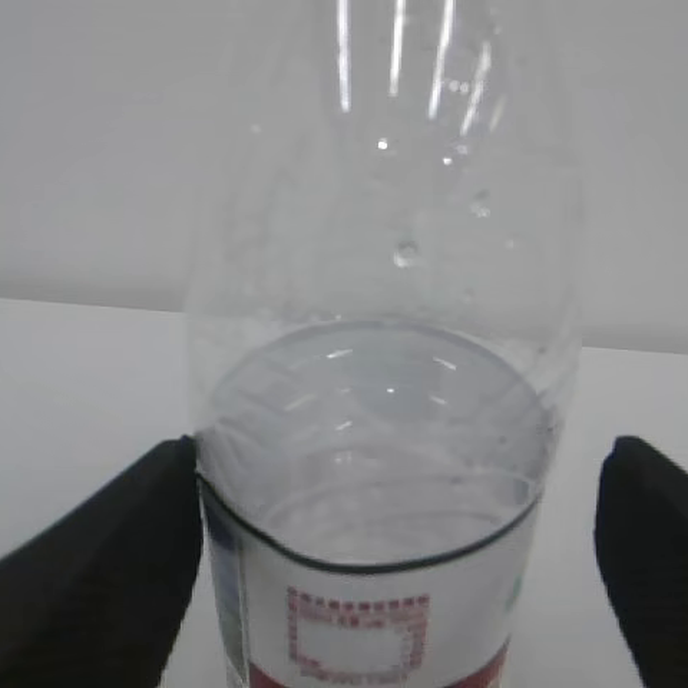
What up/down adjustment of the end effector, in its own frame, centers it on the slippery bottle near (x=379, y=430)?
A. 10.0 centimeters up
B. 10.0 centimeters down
B

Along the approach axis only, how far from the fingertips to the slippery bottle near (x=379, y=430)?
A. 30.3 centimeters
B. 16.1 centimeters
B

